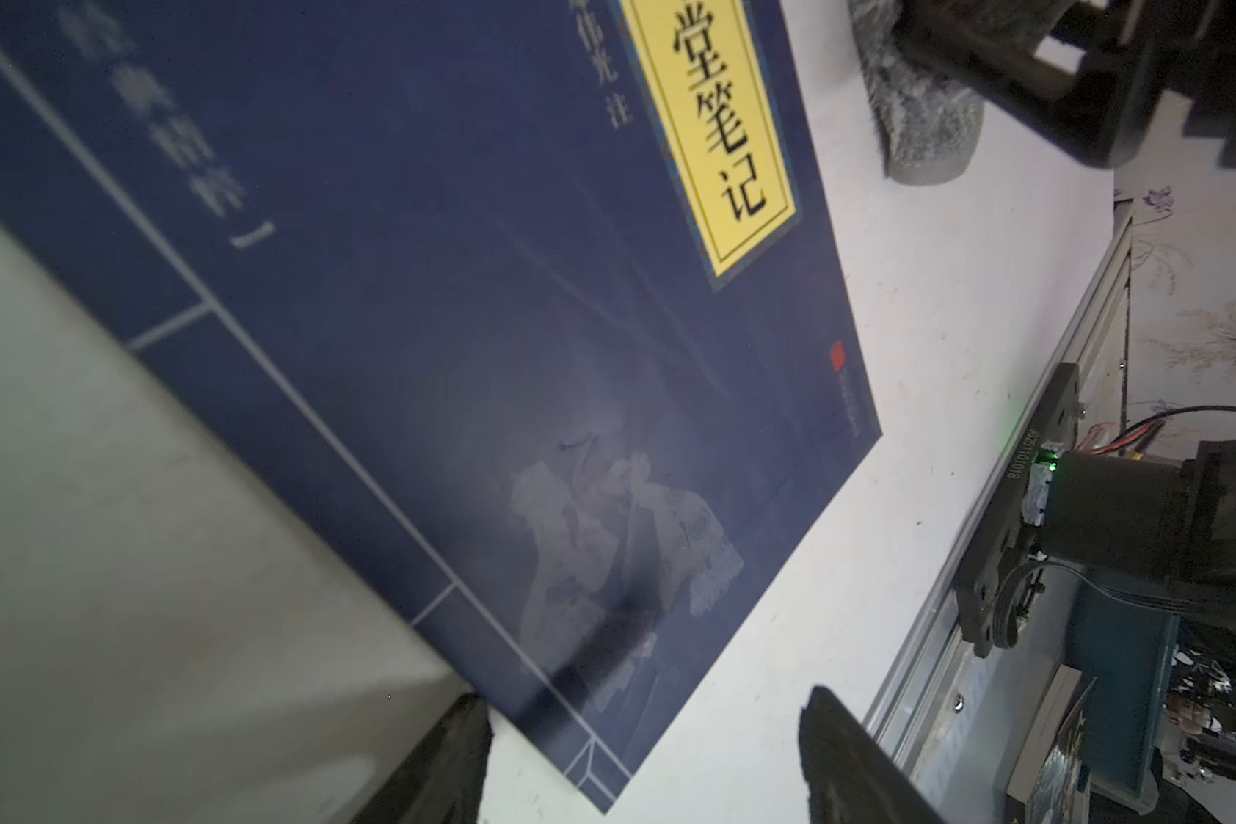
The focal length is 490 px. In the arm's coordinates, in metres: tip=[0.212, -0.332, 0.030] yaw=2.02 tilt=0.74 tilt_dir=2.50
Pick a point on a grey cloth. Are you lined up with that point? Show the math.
Grey cloth: pixel (929, 111)
Spot straight below the gripper: (585, 654)
Error right in the picture ~ 0.121 m
Error up in the picture ~ 0.135 m
Picture right, in the arm's axes = (cos(yaw), sin(yaw)) = (cos(2.02), sin(2.02)) = (-0.434, 0.901)
Picture up, in the arm's axes = (-sin(yaw), cos(yaw)) = (-0.901, -0.434)
Move = error right * picture right + error up * picture up = 0.121 * (-0.434, 0.901) + 0.135 * (-0.901, -0.434) = (-0.174, 0.050) m
Target = tip + move = (0.212, -0.332) + (-0.174, 0.050) = (0.038, -0.282) m
Distance to move = sqrt((-0.174)**2 + 0.050**2) = 0.181 m
Lined up (within 0.02 m)? 0.181 >= 0.02, so no
